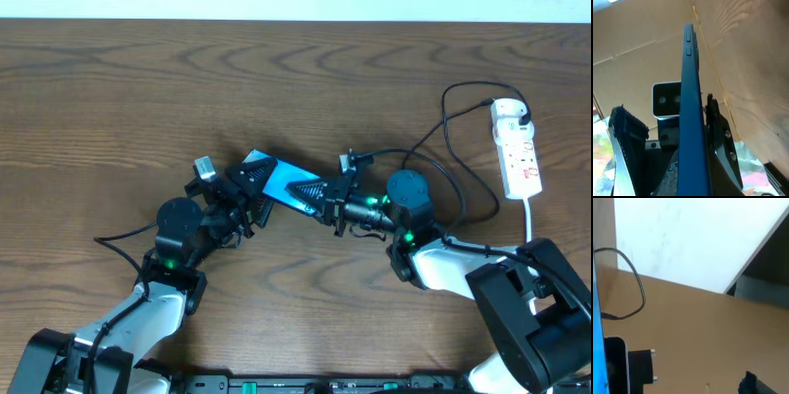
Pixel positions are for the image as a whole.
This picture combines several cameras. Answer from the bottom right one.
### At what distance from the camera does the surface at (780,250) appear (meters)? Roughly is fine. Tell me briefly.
The distance between the lens and the surface at (780,250) is 0.97 m.

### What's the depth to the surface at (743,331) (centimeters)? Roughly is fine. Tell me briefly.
The surface at (743,331) sits 103 cm from the camera.

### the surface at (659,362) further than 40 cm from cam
Yes.

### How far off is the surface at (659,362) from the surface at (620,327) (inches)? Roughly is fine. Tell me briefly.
Straight-line distance, the surface at (620,327) to the surface at (659,362): 6 in.

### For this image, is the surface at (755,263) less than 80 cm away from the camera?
No.

